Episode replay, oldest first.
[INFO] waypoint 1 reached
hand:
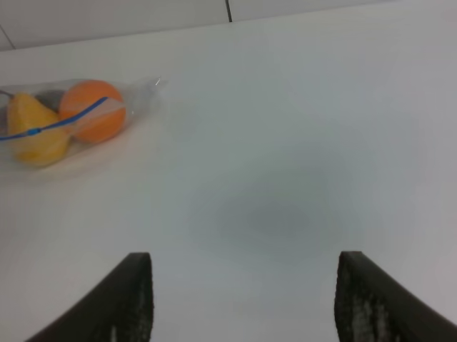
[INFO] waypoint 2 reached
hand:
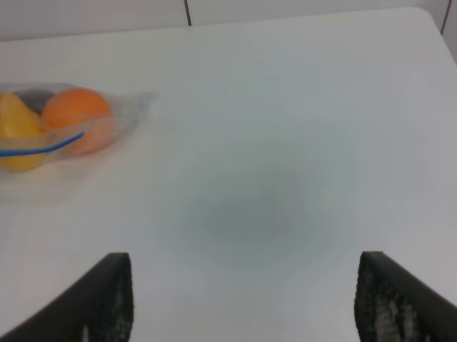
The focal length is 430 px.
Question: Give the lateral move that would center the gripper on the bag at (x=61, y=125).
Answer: 0.190 m to the left

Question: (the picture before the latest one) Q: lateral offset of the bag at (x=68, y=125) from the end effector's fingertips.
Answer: 0.185 m to the left

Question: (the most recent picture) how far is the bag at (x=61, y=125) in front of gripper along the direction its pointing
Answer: approx. 0.372 m

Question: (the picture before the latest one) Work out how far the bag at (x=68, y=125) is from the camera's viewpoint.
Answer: approx. 0.496 m

